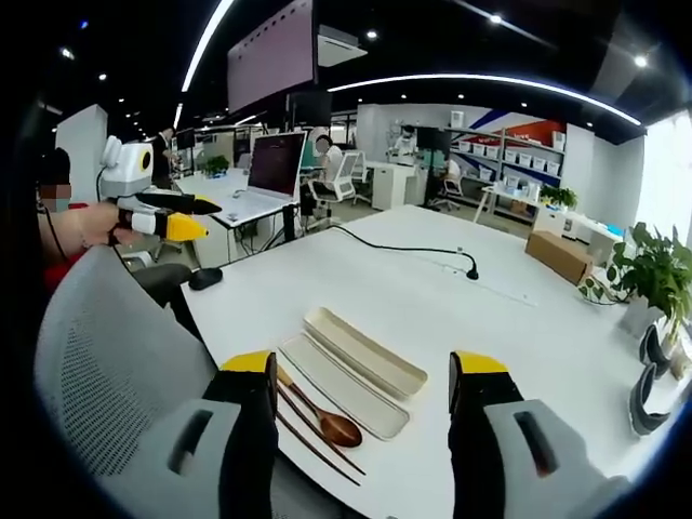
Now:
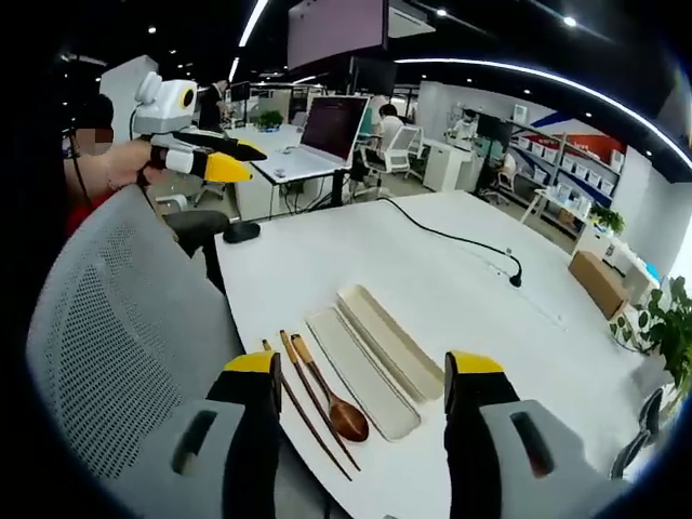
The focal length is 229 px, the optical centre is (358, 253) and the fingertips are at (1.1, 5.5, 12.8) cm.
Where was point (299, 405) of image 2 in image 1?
[288, 423]
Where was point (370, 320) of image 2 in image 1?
[339, 337]
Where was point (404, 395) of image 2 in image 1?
[387, 396]
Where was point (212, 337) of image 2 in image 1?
[192, 380]
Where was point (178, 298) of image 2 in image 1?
[156, 348]
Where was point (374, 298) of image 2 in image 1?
[338, 317]
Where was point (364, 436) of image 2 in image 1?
[358, 440]
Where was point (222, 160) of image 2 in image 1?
[180, 220]
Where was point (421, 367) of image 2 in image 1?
[395, 368]
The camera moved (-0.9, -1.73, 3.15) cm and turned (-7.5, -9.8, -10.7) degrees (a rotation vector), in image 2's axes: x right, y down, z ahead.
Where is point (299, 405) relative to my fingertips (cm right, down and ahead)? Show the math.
Same point in image 1: (288, 423)
Lens distortion: too large to triangulate
Depth ≈ 24.0 cm
Right of the camera ≈ -7.5 cm
Down from the camera ≈ 19.5 cm
Offset = (right, down, depth) - fingertips = (-7.5, 19.5, 24.0) - (1.1, 5.5, 12.8) = (-8.6, 14.0, 11.2) cm
Would the fingertips close on that exact spot? no
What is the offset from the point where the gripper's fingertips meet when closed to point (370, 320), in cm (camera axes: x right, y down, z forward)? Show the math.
Same point in image 1: (339, 337)
Lens distortion: too large to triangulate
Depth ≈ 36.9 cm
Right of the camera ≈ 2.0 cm
Down from the camera ≈ 11.2 cm
Offset = (right, down, depth) - fingertips = (2.0, 11.2, 36.9) - (1.1, 5.5, 12.8) = (0.9, 5.7, 24.1) cm
Would the fingertips close on that exact spot? no
